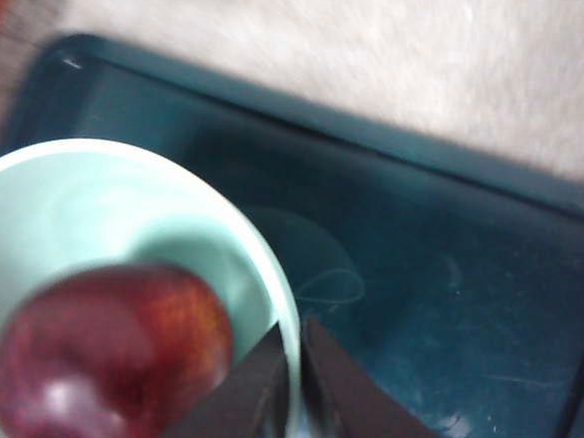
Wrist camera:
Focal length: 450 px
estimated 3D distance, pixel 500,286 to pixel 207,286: 10.0 cm
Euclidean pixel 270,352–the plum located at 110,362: 3.9 cm
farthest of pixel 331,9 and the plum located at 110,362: pixel 331,9
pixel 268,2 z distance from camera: 19.6 cm
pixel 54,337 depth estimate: 10.9 cm
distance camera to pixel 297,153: 18.1 cm
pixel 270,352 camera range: 10.0 cm
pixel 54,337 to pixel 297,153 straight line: 10.8 cm
